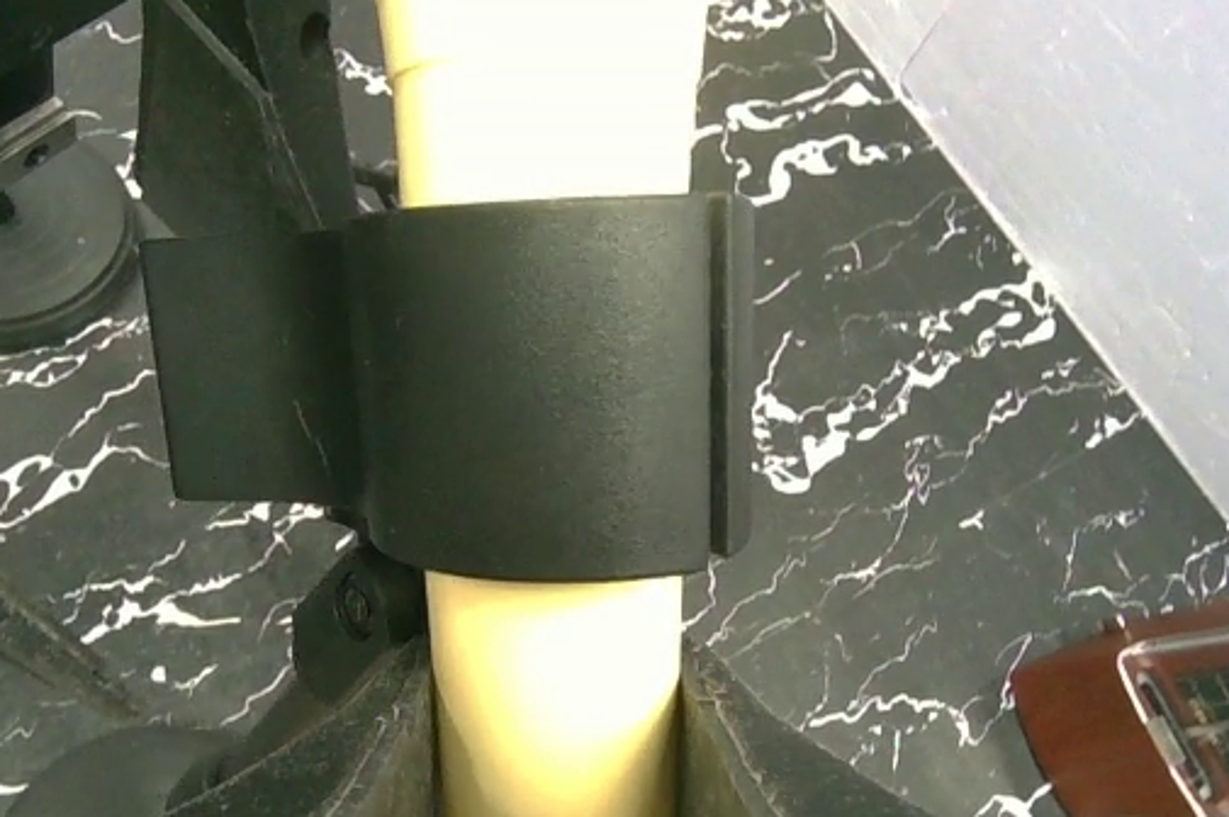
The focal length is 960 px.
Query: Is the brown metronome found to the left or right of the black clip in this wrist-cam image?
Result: right
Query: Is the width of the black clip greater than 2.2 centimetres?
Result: yep
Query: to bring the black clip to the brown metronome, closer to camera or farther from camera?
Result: farther
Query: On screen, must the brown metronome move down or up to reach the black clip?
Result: up
